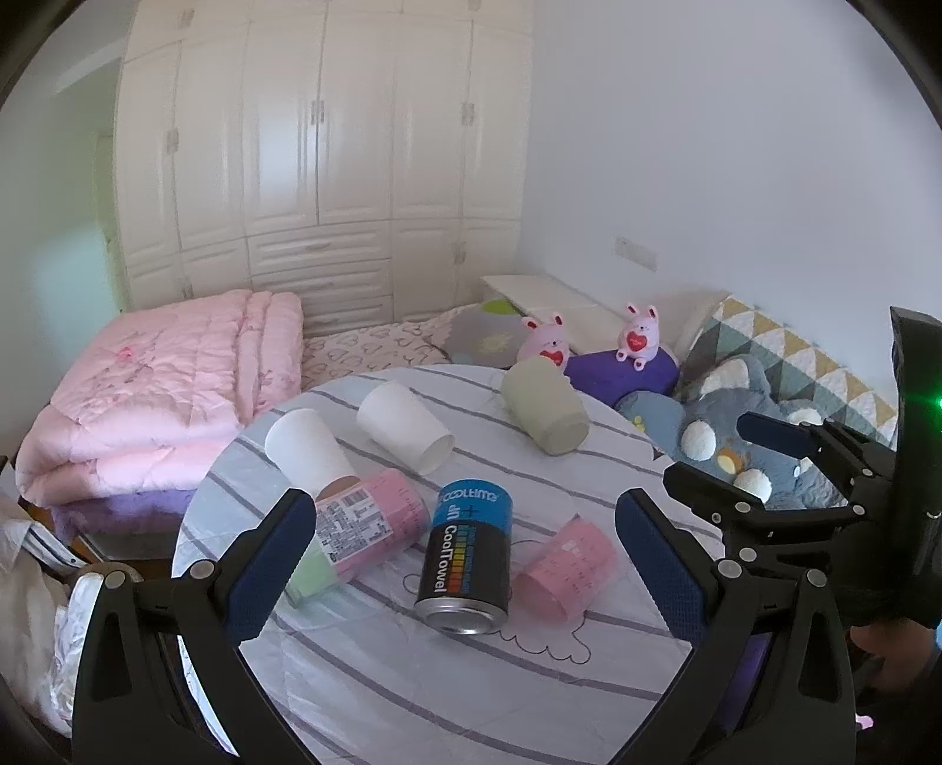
the white cup at (394, 418) tip-to-tip length	10 cm
breadth of the white cup at (394, 418)	6 cm
less depth (the white cup at (394, 418) vs the striped cloth)	the striped cloth
